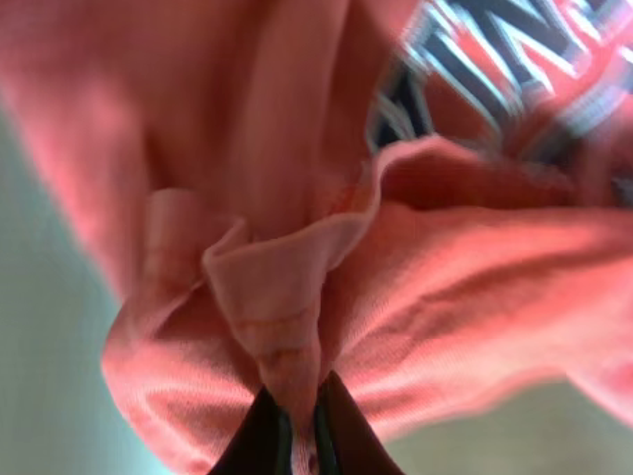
Estimate the distance that separates the spot at pixel (201, 293) and the spot at pixel (375, 95).
a: 4 centimeters b: 7 centimeters c: 18 centimeters d: 11 centimeters
b
distance from camera to the spot at pixel (176, 107)?
a: 11 centimeters b: 21 centimeters c: 5 centimeters
a
What is the distance between the camera and the spot at pixel (201, 293)?
a: 6 centimeters b: 11 centimeters
b
